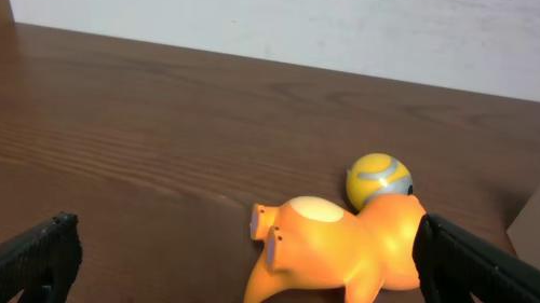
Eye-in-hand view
The vertical component of the orange toy animal at pixel [332, 249]'s offset from the gripper axis, in the wrist image, is four inches down.
Ignoring sideways offset, the yellow ball at pixel [380, 177] is ahead of the fingertips along the approach axis by seven inches.
Along the gripper's pointing direction, the orange toy animal at pixel [332, 249] lies ahead of the fingertips by three inches.
